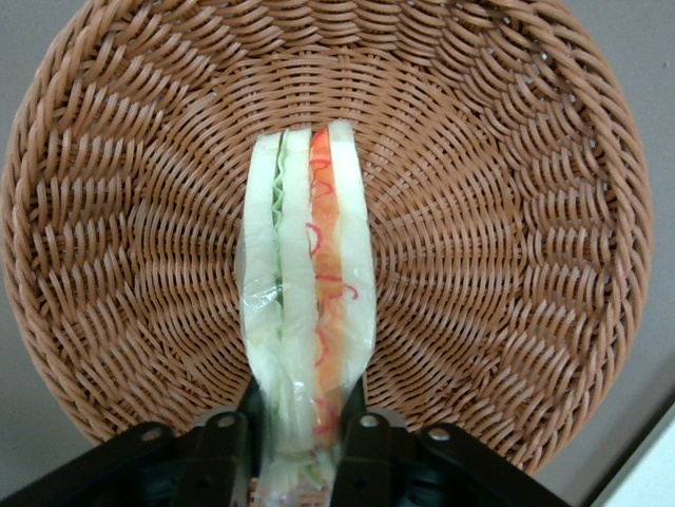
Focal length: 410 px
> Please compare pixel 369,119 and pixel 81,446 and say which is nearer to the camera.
Pixel 369,119
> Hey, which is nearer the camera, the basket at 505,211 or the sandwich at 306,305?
The sandwich
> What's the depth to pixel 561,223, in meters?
Roughly 0.20 metres
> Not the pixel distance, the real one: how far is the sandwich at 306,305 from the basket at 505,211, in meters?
Roughly 0.13 metres
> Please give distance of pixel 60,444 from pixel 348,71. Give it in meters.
Roughly 0.30 metres
